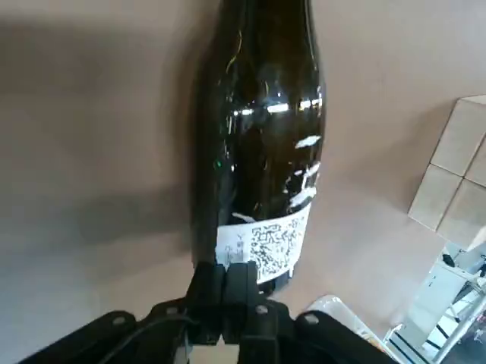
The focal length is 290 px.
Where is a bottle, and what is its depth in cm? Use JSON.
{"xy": [260, 105], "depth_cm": 14.7}
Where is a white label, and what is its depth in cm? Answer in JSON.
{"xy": [270, 243], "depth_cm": 18.0}
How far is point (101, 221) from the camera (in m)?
0.208
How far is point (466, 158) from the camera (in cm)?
39.8
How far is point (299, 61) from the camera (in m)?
0.150
